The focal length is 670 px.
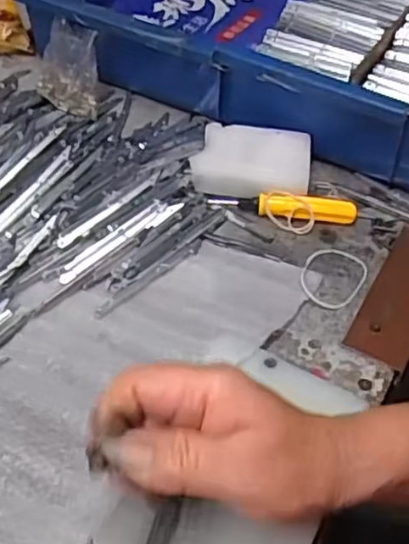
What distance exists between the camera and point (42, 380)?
1.233 ft

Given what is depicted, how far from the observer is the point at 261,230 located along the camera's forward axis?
46.0 centimetres

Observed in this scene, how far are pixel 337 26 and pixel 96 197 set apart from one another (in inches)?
10.52

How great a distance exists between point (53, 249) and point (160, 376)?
17.7 cm

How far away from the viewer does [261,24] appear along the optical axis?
0.646 metres

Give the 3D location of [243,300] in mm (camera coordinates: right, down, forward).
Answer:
(24, 17, 414)

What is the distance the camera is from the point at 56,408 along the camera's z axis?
0.364 metres

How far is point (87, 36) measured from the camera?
0.527 m

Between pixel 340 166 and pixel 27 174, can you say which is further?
pixel 340 166

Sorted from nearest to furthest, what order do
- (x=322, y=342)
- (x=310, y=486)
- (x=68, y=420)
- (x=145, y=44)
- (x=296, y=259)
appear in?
(x=310, y=486), (x=68, y=420), (x=322, y=342), (x=296, y=259), (x=145, y=44)

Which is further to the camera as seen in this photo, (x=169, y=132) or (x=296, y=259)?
(x=169, y=132)

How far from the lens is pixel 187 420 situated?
27.3 centimetres

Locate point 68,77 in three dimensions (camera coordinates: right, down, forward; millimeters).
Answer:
(-109, -156, 533)

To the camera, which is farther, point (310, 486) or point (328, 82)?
point (328, 82)

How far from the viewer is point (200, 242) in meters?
0.447

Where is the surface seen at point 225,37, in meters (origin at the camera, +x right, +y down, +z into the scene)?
(0.020, -0.227, 0.634)

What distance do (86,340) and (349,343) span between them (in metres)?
0.153

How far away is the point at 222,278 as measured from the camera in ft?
1.401

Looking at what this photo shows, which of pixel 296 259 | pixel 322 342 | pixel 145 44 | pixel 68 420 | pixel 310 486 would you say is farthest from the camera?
pixel 145 44

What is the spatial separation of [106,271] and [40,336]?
0.057 meters

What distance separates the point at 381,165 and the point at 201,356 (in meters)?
0.223

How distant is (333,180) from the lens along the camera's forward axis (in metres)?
0.494
